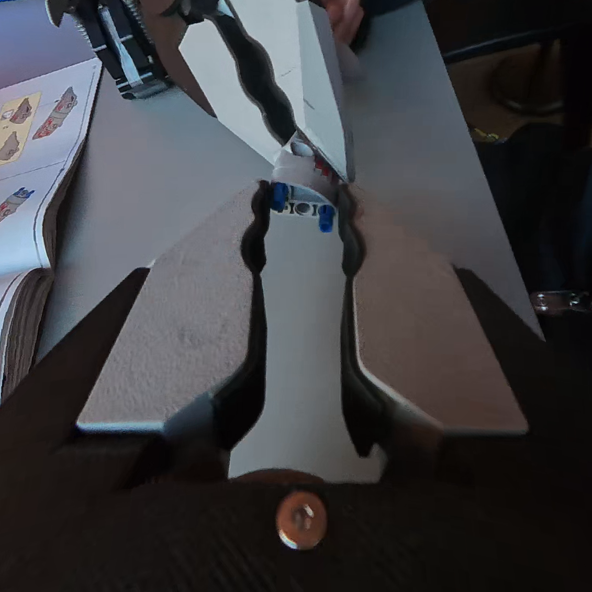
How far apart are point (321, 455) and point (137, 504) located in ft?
0.379

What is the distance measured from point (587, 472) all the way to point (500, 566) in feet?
0.071

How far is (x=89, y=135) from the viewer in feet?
0.898

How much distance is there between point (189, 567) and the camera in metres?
0.052

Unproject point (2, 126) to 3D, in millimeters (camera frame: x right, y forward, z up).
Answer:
(-219, 303, 129)

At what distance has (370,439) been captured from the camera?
3.20 inches

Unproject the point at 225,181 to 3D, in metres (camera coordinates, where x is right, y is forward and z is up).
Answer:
(-0.039, 0.227, 0.065)

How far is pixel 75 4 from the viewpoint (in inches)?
8.85

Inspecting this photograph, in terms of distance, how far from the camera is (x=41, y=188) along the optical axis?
0.245 m

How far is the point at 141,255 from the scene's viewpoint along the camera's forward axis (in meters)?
0.221

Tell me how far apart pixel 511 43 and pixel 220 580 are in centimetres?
40.2

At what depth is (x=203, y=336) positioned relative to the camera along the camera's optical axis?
0.266 ft

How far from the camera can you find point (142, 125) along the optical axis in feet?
0.864
